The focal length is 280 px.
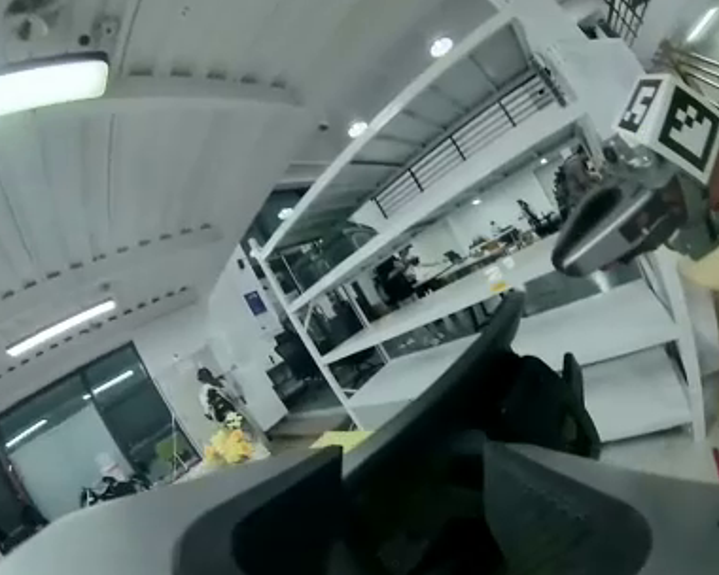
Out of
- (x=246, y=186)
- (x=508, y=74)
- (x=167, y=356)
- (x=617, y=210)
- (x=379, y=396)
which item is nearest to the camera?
(x=617, y=210)

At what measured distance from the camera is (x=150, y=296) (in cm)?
396.9

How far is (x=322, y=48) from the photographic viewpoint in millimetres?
1758

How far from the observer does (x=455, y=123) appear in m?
1.475

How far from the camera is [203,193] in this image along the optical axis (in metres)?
2.700

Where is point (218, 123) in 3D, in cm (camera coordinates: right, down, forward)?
(-109.2, -124.0, 198.2)

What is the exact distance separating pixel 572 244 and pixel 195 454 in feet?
17.538

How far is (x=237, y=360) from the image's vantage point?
4655 mm

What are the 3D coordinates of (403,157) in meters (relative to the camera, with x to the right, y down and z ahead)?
(0.255, -0.798, 1.668)

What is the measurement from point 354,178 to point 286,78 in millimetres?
1096

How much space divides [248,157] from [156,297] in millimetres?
2997

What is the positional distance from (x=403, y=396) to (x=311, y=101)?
7.216 feet

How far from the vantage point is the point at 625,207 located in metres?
0.176

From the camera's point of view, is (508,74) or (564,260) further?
(508,74)

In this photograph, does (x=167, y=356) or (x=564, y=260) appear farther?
(x=167, y=356)

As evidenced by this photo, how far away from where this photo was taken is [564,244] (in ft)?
0.797

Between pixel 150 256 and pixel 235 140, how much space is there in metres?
1.578

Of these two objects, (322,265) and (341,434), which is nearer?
(341,434)

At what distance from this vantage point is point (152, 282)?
3.660 m

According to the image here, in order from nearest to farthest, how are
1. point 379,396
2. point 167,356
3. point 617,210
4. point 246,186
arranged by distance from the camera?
point 617,210
point 379,396
point 246,186
point 167,356

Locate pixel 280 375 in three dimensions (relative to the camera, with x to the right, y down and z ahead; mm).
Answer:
(-1394, 1516, 4856)

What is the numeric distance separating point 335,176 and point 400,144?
15.56 inches

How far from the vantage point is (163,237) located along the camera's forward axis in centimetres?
293.0
